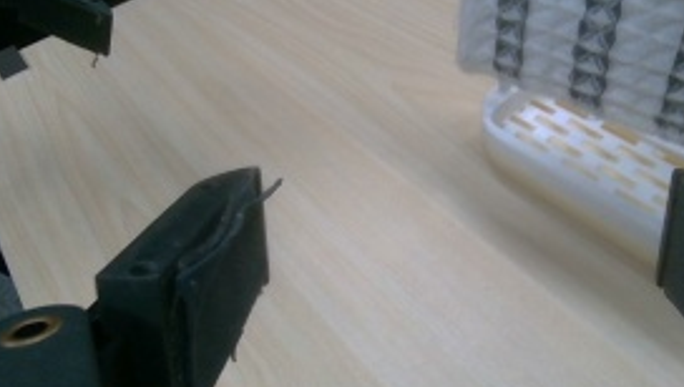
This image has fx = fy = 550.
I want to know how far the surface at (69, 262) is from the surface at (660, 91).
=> Approximately 0.306 meters.
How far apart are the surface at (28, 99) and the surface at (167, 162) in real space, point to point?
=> Approximately 0.155 meters.
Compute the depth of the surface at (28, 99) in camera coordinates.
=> Approximately 0.436 meters.
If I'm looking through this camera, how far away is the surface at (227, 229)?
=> Approximately 0.081 meters.
